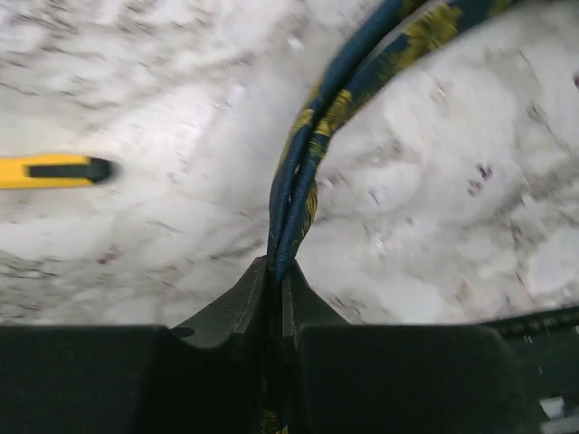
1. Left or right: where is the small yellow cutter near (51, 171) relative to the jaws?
left
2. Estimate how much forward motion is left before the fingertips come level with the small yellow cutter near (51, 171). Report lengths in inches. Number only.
2.0
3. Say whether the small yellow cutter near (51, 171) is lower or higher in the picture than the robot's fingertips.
higher
